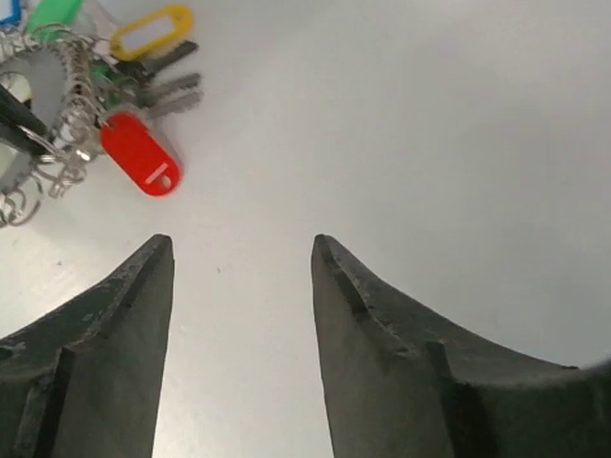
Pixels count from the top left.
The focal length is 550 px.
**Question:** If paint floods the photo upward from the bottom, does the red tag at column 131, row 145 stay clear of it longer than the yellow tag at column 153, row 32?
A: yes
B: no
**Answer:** B

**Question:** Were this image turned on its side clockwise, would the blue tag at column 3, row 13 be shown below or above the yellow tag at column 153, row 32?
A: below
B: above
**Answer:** B

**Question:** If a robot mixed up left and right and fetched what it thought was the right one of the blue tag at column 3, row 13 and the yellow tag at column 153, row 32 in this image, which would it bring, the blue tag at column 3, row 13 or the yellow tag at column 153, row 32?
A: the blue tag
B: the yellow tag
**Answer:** A

